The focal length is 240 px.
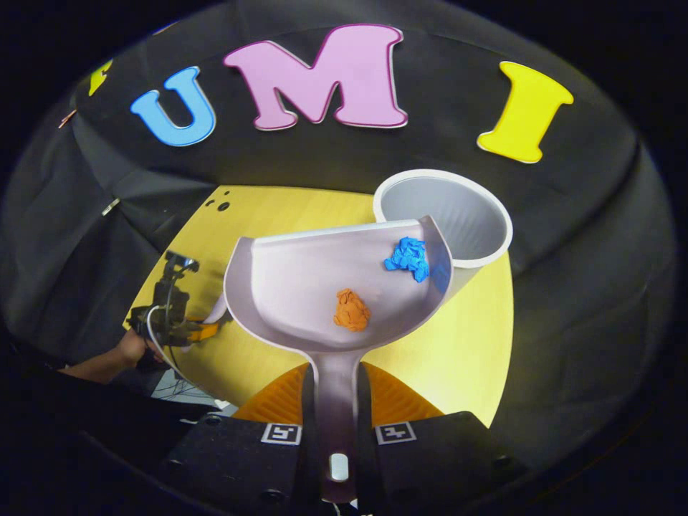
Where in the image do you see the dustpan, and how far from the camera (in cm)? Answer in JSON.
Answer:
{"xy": [330, 286], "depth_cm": 17.8}

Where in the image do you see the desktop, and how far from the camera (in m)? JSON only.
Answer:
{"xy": [480, 345], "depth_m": 0.411}

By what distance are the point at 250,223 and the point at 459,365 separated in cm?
72.6

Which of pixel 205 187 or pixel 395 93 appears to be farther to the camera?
pixel 205 187

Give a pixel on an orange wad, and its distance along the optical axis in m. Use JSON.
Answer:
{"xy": [352, 309], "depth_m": 0.166}

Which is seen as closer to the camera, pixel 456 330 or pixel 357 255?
pixel 357 255

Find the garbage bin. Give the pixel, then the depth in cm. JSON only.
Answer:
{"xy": [446, 214], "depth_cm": 42.9}

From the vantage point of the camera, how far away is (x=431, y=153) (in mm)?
447

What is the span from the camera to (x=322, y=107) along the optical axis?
1.261 feet

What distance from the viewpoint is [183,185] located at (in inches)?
27.94

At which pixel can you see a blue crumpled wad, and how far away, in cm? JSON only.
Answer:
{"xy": [408, 258], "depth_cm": 17.5}

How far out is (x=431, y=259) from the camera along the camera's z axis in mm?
174

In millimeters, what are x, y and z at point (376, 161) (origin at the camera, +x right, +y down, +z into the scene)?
(84, -274, 526)

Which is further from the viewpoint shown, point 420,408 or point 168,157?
point 168,157

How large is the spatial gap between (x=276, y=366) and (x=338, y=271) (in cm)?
38.2

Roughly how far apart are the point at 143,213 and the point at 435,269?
3.410 ft

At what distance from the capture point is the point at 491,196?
0.328 m

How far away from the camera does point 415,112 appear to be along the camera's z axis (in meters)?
0.352

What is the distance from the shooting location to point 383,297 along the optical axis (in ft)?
0.559

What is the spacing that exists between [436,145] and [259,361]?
67.2 cm

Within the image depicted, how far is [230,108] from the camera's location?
1.276ft

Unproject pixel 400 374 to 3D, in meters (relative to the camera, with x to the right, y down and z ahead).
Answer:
(0.118, 0.266, 0.402)
